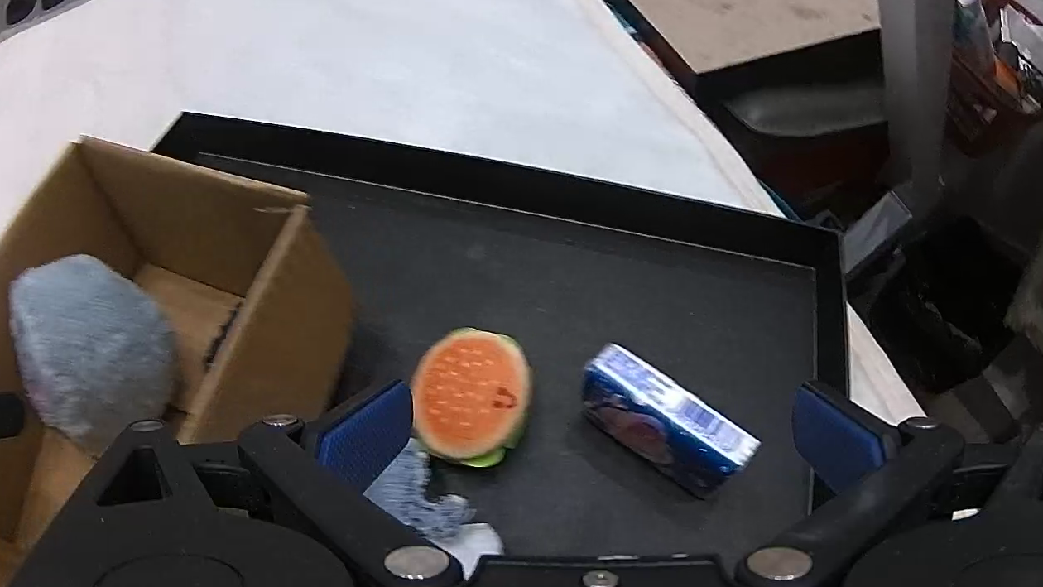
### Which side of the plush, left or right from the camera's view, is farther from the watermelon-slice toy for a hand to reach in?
left

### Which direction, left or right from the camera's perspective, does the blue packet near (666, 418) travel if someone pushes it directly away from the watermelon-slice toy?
right

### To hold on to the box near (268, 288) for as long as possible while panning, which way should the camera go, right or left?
left

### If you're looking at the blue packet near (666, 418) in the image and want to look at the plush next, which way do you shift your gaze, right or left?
left

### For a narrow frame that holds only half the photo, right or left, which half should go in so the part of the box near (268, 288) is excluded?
right

